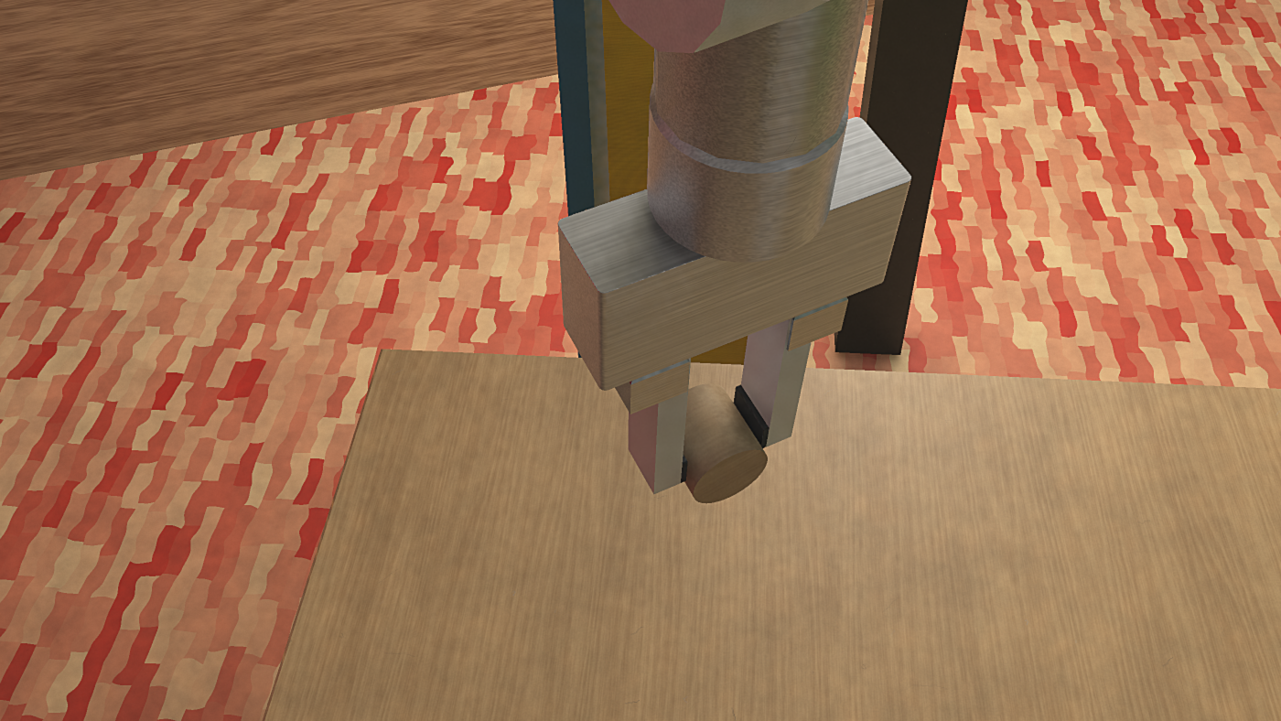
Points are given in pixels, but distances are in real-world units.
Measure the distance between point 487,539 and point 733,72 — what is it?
403mm

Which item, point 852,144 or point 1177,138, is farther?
point 1177,138

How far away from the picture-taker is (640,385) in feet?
1.306

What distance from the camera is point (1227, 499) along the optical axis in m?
0.662

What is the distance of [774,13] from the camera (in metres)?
0.270

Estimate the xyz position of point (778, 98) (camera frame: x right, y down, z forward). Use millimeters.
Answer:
(34, -64, 302)

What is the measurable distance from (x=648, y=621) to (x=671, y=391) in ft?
0.776

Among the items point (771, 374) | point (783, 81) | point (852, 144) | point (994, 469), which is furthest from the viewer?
point (994, 469)

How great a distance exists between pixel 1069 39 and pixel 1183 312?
861mm

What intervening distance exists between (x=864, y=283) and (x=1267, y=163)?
225.7 cm

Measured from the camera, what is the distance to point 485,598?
24.58 inches

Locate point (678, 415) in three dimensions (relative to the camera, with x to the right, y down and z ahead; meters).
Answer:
(0.013, 0.019, 0.427)

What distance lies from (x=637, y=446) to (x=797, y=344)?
76mm

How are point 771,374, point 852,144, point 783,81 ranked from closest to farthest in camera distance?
point 783,81, point 852,144, point 771,374

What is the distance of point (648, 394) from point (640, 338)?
38 millimetres

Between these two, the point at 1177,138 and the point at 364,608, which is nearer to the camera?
the point at 364,608

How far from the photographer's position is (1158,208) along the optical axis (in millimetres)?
2249

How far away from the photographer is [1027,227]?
2.216 metres

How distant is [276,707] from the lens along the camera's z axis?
58.3cm

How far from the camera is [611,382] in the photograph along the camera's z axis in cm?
38.3

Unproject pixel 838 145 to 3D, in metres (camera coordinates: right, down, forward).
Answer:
(0.053, -0.058, 0.332)

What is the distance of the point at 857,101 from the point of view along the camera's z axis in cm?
250.7
